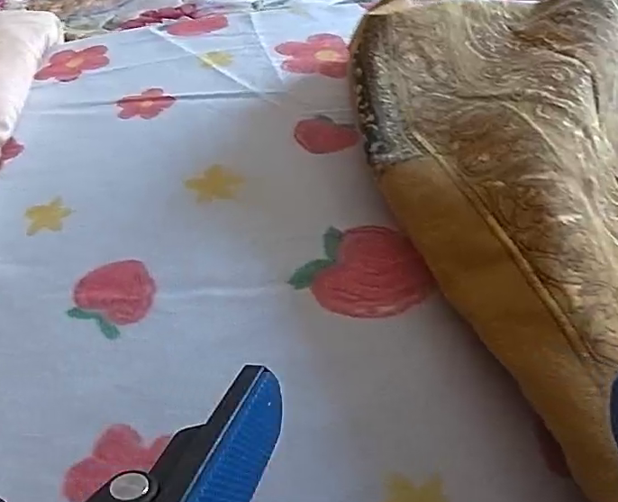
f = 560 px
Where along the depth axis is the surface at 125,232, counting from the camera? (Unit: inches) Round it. It's roughly 9 in from the lens.
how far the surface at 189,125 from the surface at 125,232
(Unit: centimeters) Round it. Estimated: 8 cm.
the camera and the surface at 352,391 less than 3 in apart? no
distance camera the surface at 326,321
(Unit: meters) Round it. The depth is 0.19 m.
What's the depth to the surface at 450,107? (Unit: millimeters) Around 230 mm.
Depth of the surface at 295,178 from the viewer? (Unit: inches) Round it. Roughly 10 in.
